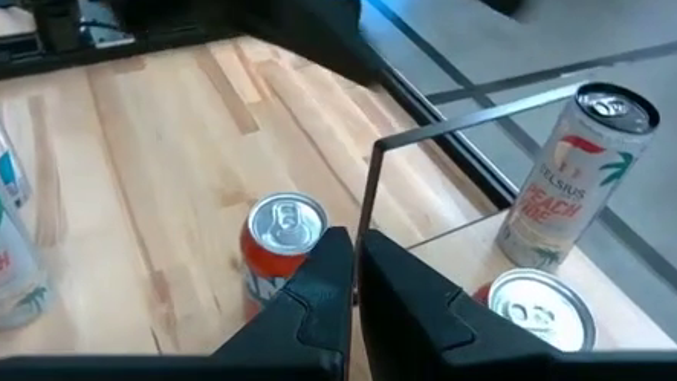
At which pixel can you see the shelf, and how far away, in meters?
(442,218), 0.518 meters

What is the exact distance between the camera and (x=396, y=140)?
0.319 meters

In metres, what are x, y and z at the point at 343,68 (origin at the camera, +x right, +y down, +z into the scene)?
(0.001, -0.039, 0.157)

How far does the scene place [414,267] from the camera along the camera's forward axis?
0.085 meters

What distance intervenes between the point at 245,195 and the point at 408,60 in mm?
1915

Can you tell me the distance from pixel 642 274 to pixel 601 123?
1484 mm

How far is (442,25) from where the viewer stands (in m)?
2.553

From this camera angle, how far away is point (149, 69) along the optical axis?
63.7cm

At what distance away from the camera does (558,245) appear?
15.63 inches

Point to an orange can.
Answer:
(285, 242)

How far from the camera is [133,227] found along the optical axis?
0.465 metres

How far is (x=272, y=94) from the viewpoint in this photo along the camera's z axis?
2.068 ft

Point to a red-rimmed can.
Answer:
(537, 314)

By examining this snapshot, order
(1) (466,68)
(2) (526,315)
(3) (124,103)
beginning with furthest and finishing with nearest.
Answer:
(1) (466,68) → (3) (124,103) → (2) (526,315)

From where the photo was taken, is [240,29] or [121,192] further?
[121,192]

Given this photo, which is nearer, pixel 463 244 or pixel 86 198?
pixel 463 244

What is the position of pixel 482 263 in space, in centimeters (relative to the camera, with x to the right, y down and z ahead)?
(12.1, 6.1, 42.7)

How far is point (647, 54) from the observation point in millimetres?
2549

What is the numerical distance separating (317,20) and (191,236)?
35.4cm

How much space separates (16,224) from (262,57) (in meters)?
0.425
